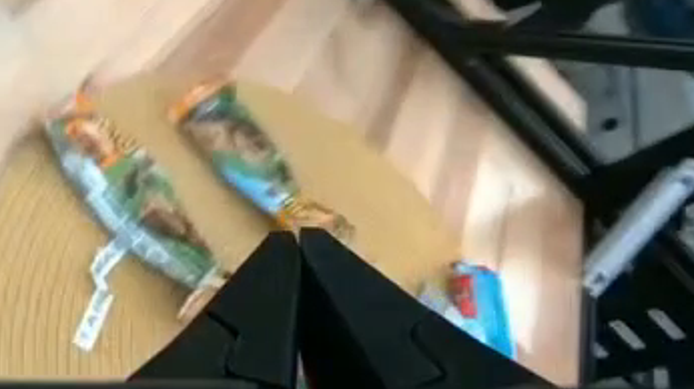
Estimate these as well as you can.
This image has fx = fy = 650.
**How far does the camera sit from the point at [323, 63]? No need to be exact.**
50 centimeters.

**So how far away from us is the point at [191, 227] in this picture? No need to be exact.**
33 centimeters.

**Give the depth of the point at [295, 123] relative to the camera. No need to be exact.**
45 centimeters.

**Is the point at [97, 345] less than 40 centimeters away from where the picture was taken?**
Yes.

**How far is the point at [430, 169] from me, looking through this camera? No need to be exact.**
54 centimeters.

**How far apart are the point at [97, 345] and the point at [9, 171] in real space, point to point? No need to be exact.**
9 centimeters.

